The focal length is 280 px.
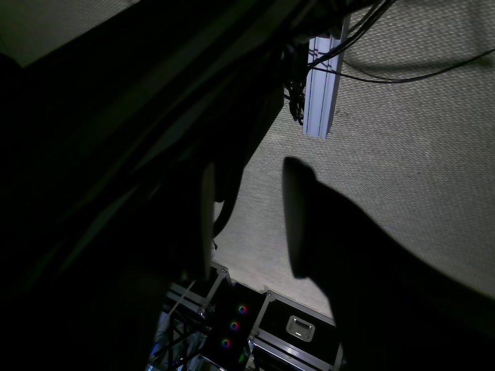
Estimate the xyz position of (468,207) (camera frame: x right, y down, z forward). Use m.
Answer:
(0.543, 0.054, 0.696)

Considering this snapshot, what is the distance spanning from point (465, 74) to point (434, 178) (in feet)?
0.834

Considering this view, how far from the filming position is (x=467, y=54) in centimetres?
48.4

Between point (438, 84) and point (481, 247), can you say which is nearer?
point (438, 84)

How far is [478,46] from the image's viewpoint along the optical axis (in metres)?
0.470

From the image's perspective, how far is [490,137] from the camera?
562 millimetres

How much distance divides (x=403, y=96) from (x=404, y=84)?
27 millimetres

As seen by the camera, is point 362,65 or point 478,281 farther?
point 478,281

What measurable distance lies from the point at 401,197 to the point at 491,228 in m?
0.223

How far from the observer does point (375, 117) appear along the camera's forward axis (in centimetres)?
62.7

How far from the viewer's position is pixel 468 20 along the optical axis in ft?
1.484

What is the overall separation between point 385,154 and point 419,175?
0.099 m

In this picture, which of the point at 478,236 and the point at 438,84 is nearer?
the point at 438,84

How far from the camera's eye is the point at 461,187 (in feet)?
2.187

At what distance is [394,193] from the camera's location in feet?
2.482

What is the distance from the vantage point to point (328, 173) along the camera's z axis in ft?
2.622

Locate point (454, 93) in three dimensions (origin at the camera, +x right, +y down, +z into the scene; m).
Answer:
(0.389, -0.174, 0.532)
